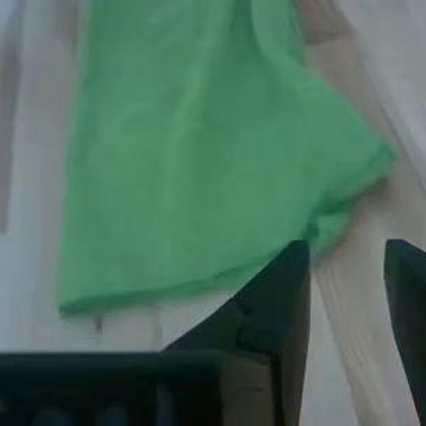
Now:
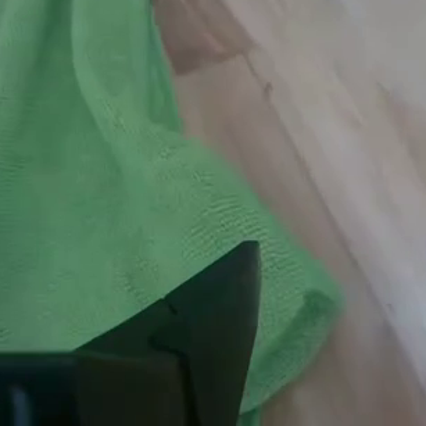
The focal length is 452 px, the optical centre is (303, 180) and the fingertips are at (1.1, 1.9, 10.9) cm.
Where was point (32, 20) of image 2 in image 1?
[227, 7]
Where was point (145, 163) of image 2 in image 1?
[298, 85]
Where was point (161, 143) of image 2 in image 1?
[305, 75]
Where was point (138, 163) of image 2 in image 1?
[295, 86]
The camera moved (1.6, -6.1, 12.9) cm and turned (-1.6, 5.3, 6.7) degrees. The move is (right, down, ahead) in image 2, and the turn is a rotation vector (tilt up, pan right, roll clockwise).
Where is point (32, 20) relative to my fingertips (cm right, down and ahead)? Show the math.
Same point in image 1: (227, 7)
Lens distortion: small
Without the rotation = (227, 7) rotated by (1.6, -5.3, -6.7) degrees = (161, 1)
Disparity in x = 161 - 32 = 129 px
Pixels from centre = 161 - 303 = -142 px
Depth = (focal length * move right - pixels from centre * move ahead) / disparity = (452 * 1.6 - (-142) * 12.9) / 129 = (723.2 - (-1831.8)) / 129 = 2555 / 129 = 19.8 cm
Right of the camera ~ -12.0 cm
Down from the camera ~ -7.1 cm
Offset = (right, down, depth) - fingertips = (-12.0, -7.1, 19.8) - (1.1, 1.9, 10.9) = (-13.1, -9.0, 8.9) cm
If I closed now, would that point be between the fingertips? no
